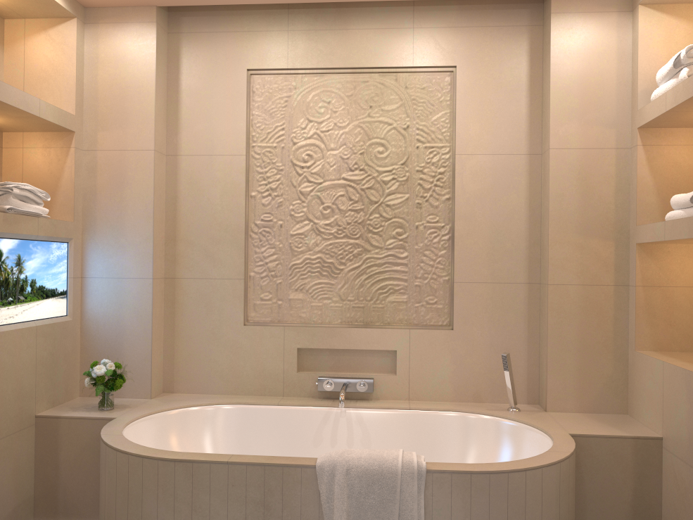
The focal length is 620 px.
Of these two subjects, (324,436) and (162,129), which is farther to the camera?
(162,129)

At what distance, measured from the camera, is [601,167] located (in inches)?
115

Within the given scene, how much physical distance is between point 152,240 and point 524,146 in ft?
6.26

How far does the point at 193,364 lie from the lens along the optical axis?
3233 mm

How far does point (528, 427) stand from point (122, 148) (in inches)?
92.0

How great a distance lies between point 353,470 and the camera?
2063 mm

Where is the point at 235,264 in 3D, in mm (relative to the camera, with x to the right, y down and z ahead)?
(-574, 25, 3219)

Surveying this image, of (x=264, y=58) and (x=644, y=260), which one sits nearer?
(x=644, y=260)

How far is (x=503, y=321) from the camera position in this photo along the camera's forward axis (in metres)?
3.10

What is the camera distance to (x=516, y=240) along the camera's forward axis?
310 centimetres

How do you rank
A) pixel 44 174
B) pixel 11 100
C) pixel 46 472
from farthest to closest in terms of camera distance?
pixel 44 174, pixel 46 472, pixel 11 100

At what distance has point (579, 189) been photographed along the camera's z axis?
2.93m

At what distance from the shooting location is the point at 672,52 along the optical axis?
283cm

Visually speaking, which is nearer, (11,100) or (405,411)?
(11,100)

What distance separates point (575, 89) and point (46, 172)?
259 centimetres

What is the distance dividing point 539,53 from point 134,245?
87.7 inches

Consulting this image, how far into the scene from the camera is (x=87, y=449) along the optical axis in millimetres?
2724

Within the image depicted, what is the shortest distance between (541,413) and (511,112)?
4.81 ft

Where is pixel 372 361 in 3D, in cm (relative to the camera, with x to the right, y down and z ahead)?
(13, 52, 320)

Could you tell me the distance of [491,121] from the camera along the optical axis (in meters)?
3.12

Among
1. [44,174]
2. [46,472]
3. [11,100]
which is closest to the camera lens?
[11,100]

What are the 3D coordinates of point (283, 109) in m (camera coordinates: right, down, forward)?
(-0.32, -0.78, 3.23)

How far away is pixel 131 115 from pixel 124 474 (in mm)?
1759
